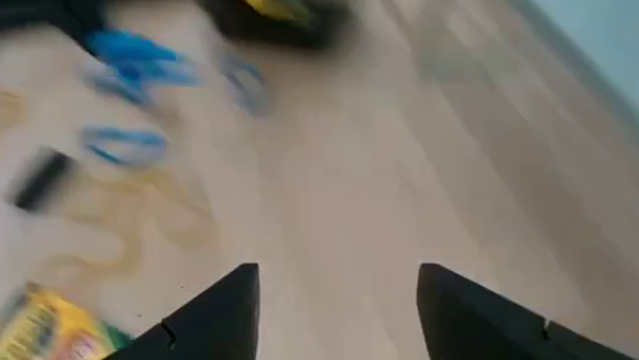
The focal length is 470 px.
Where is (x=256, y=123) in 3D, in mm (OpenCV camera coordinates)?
(-58, -52, 432)

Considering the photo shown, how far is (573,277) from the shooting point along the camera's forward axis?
0.34 metres

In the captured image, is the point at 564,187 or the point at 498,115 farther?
the point at 498,115

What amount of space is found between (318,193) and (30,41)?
37.8 centimetres

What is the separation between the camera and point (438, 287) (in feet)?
0.31

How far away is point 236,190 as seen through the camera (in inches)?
15.34

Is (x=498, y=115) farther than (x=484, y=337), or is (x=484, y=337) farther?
(x=498, y=115)

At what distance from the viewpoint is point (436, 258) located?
0.35 m

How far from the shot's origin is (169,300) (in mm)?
335

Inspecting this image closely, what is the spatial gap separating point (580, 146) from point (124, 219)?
38.9 centimetres

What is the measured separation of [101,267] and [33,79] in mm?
244

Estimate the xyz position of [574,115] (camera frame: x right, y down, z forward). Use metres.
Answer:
(0.227, -0.056, 0.428)

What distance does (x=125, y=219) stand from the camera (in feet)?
1.23

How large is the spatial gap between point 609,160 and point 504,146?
0.09 meters

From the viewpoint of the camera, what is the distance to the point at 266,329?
32.2cm

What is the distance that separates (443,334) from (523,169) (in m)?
0.34

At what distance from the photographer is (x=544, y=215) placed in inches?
14.62

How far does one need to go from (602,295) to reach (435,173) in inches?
5.88

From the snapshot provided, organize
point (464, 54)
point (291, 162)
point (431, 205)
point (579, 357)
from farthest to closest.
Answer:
1. point (464, 54)
2. point (291, 162)
3. point (431, 205)
4. point (579, 357)

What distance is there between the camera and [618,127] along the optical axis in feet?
1.37

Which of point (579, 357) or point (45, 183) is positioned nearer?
point (579, 357)

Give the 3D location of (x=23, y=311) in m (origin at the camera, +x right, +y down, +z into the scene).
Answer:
(-0.213, 0.095, 0.321)

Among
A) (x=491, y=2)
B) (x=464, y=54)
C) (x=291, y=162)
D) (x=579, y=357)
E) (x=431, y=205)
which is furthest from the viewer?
(x=491, y=2)
